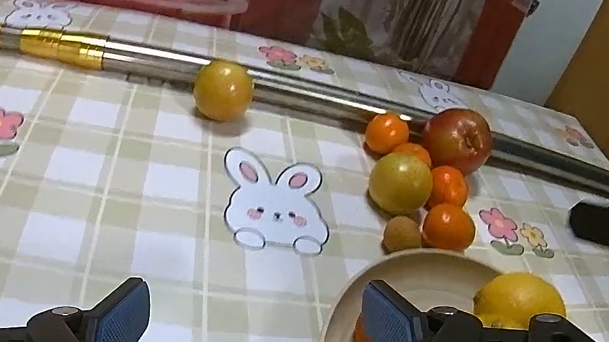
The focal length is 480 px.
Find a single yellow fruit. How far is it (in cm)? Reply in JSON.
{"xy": [224, 91], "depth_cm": 34.8}
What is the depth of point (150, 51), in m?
0.381
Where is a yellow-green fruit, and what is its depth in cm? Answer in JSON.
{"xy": [400, 183], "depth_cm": 32.5}
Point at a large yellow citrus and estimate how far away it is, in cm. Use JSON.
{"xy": [518, 297], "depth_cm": 23.6}
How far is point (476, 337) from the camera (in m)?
0.087
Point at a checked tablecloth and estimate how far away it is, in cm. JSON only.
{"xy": [21, 202], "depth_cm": 25.9}
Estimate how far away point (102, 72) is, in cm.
38.1
